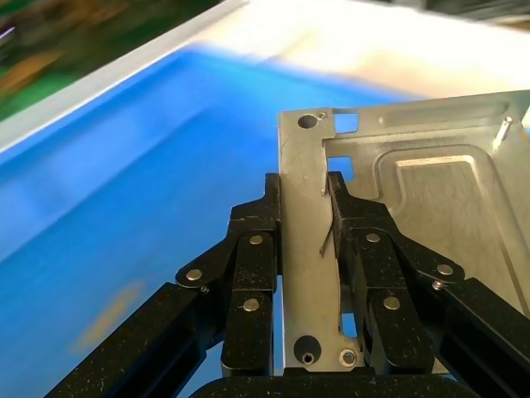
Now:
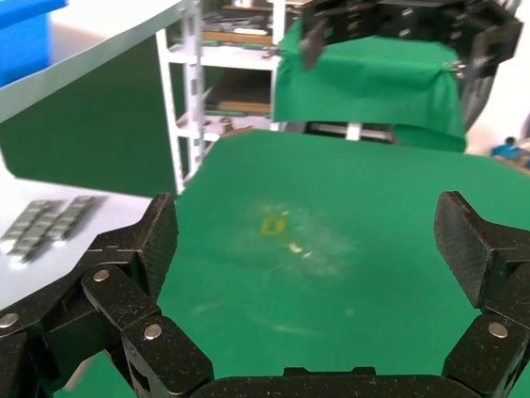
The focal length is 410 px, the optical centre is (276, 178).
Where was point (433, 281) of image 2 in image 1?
out of view
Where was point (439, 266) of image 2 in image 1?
out of view
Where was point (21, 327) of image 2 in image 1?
on the gripper
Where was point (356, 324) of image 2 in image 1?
out of view
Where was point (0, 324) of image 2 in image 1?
on the gripper
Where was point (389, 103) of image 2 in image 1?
out of view
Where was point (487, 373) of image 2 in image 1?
on the gripper
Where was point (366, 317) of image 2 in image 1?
out of view
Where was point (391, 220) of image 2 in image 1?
out of view
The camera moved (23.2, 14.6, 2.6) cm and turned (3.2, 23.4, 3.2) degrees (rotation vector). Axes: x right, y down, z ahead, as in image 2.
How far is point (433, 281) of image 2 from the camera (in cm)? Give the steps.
Same point in image 1: out of view, so can't triangulate
Depth by eye ≈ 51.4 cm
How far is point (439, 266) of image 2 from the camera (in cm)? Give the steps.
Same point in image 1: out of view, so can't triangulate
Depth by eye ≈ 53.6 cm
